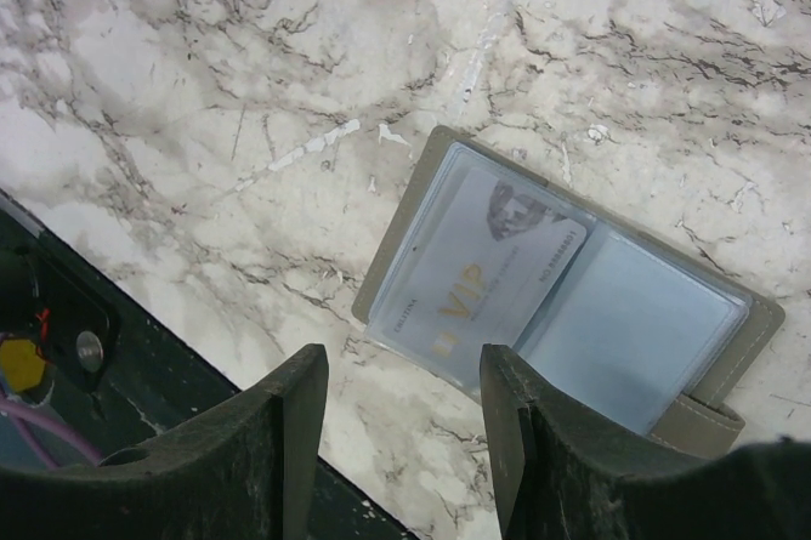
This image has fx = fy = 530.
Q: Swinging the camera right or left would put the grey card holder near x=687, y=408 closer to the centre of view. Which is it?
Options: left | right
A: right
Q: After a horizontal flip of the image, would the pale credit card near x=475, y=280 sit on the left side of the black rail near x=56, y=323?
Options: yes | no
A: yes
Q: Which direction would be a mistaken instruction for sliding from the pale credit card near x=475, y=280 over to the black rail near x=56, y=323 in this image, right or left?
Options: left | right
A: right
